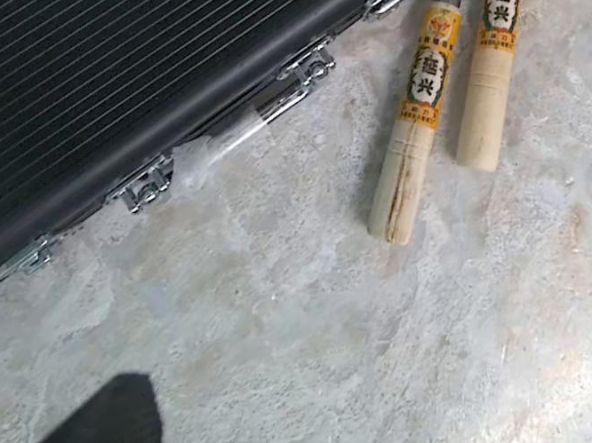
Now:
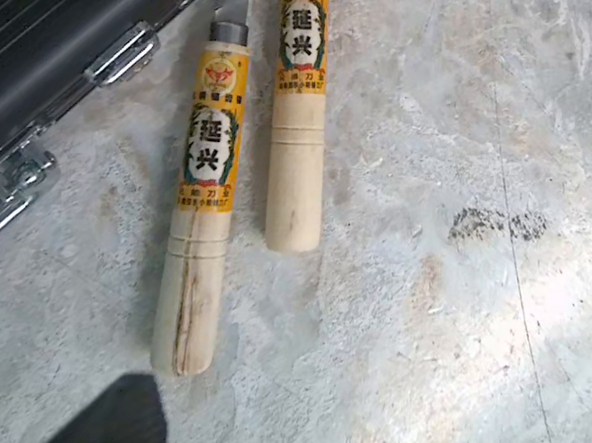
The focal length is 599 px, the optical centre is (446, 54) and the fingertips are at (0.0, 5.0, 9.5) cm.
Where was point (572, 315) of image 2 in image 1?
out of view
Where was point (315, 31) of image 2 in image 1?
[512, 4]
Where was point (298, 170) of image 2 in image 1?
[488, 107]
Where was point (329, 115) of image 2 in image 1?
[512, 74]
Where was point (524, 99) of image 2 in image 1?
out of view
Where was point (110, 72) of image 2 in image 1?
[381, 5]
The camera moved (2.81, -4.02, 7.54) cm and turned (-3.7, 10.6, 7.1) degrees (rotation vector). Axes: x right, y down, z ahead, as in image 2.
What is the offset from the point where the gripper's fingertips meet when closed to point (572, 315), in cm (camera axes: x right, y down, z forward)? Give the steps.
In image 1: out of view, so can't triangulate
Depth by eye ≈ 32.9 cm
Right of the camera ≈ 6.9 cm
Down from the camera ≈ 13.4 cm
Offset = (right, down, depth) − fingertips = (6.9, 13.4, 32.9) − (0.0, 5.0, 9.5) = (6.9, 8.4, 23.4) cm
Between the fingers? no
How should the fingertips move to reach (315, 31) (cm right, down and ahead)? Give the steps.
In image 1: (512, 4)
Lens distortion: small
With the camera's turn undone = (512, 4) rotated by (3.7, -10.6, -7.1) degrees = (392, -36)
Parallax in x = 392 − 315 = 77 px
Pixels from centre = 392 − 446 = -54 px
Depth = (focal length × move right − pixels from centre × move ahead) ÷ parallax = (599 × 2.81 − (-54) × 7.54) ÷ 77 = (1683.19 − (-407.16)) ÷ 77 = 2090.35 ÷ 77 = 27.1 cm
Right of the camera = (x − centre x) × depth ÷ focal length = (315 − 446) × 27.1 ÷ 599 = -5.9 cm
Down from the camera = (y − centre y) × depth ÷ focal length = (31 − 54) × 27.1 ÷ 599 = -1.0 cm
Offset = (right, down, depth) − fingertips = (-5.9, -1.0, 27.1) − (0.0, 5.0, 9.5) = (-5.9, -6.0, 17.6) cm
Between the fingers? no
